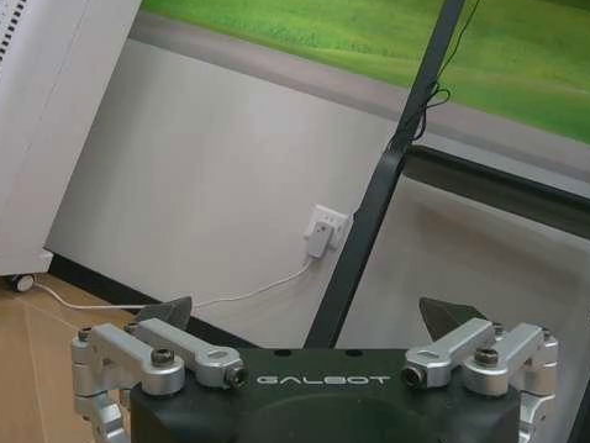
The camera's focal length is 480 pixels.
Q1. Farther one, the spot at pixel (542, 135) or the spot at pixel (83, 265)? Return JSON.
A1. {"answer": "spot at pixel (83, 265)"}

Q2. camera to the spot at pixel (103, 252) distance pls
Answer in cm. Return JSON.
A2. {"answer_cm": 130.6}

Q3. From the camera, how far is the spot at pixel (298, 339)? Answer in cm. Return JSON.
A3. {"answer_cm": 119.8}

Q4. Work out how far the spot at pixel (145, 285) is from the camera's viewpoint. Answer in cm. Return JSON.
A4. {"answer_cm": 128.0}

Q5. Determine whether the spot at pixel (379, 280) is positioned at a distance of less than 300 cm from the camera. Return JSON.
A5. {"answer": true}

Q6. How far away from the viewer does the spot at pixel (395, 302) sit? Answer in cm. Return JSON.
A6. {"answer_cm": 116.4}

